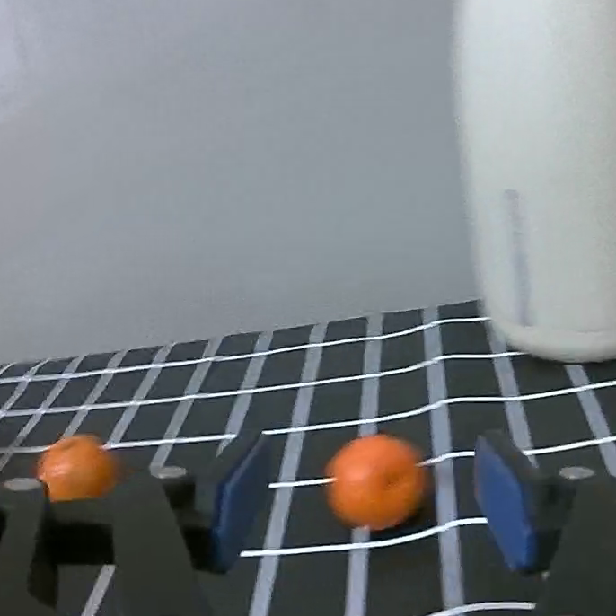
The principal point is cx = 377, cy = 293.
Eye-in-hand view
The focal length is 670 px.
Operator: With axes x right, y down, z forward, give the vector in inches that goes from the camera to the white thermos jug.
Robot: [3.7, -3.1, 12.1]
